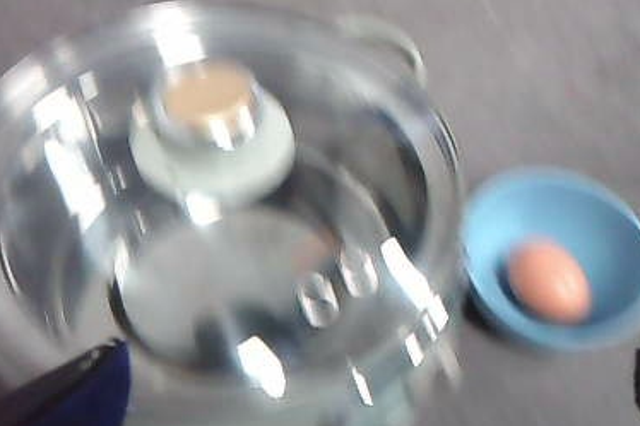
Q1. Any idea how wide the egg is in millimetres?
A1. 43 millimetres, roughly.

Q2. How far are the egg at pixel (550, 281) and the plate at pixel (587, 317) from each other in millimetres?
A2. Around 31 millimetres.

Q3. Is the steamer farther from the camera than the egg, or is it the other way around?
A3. Looks like the egg.

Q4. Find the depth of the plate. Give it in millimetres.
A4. 473 millimetres or so.

